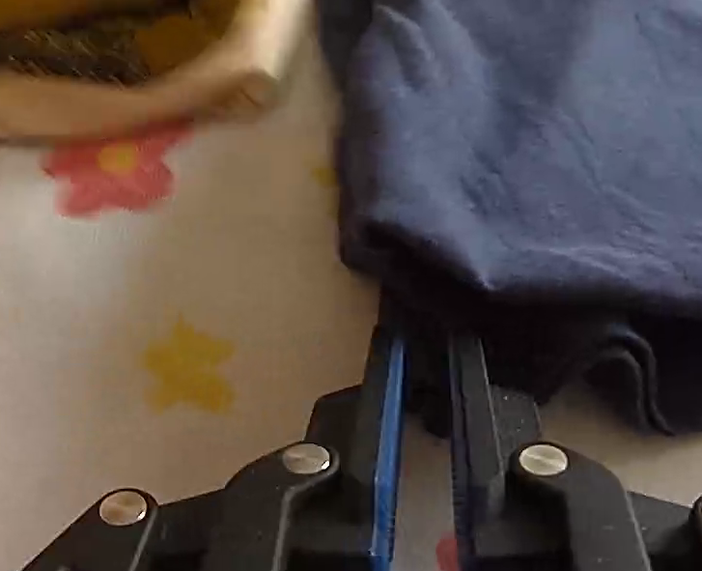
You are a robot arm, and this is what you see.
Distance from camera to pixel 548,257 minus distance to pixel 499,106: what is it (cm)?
Depth difference is -4.0 cm.
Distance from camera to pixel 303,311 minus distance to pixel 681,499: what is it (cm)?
Depth difference is 3.8 cm.
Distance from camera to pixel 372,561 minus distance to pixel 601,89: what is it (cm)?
Depth difference is -8.8 cm.
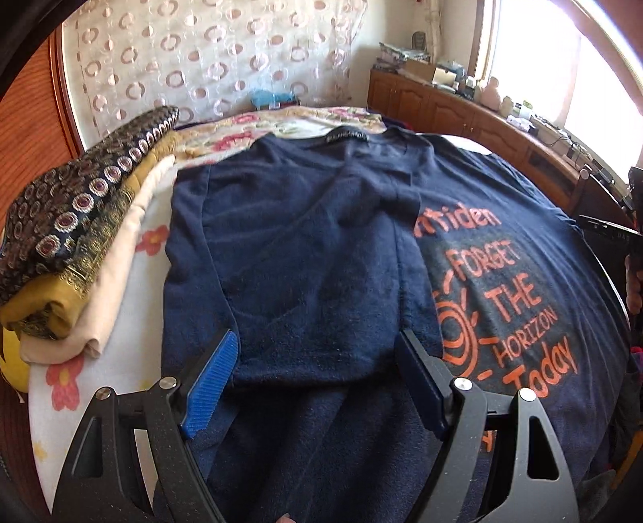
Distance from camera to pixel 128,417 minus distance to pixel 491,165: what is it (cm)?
Depth difference is -22.1 cm.
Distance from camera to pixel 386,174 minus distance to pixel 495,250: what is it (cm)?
Depth difference is 4.2 cm.
